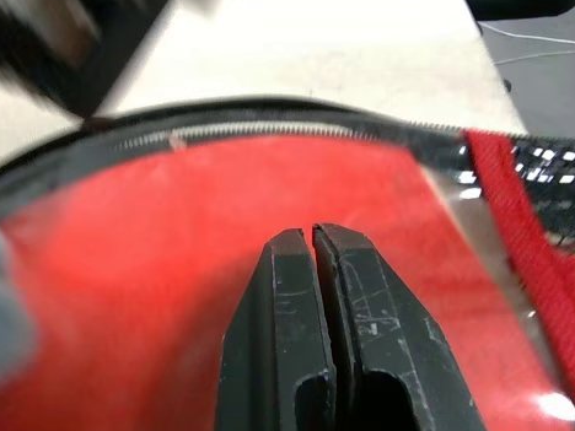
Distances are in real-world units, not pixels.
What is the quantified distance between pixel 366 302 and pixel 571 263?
6.9 centimetres

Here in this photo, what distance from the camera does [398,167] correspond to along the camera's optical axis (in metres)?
0.13

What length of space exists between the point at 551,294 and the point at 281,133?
0.08m

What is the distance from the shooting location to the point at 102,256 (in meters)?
0.11

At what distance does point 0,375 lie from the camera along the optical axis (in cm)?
8.6

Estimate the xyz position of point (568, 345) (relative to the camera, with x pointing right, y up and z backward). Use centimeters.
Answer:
(5.6, -2.6, -10.0)

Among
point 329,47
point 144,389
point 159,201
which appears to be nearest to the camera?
point 144,389

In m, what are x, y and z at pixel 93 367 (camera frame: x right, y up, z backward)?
(-0.036, -0.028, -0.089)

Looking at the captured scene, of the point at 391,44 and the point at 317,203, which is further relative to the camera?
the point at 391,44

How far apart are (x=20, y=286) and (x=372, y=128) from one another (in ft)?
0.33

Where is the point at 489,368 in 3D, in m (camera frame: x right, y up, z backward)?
(0.040, -0.030, -0.099)

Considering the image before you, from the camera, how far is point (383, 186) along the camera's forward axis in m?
0.13

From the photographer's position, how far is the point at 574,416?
0.09m

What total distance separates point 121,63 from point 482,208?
0.312 feet

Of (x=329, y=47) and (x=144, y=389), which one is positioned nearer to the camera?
(x=144, y=389)

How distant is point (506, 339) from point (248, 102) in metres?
0.09

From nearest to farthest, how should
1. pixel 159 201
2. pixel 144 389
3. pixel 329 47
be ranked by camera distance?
1. pixel 144 389
2. pixel 159 201
3. pixel 329 47

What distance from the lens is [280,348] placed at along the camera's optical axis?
0.06 metres

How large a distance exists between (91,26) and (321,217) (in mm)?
68

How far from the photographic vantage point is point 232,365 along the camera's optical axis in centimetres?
6.4

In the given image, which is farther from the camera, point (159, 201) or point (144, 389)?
point (159, 201)

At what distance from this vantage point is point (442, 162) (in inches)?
5.35

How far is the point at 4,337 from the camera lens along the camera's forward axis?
90 mm
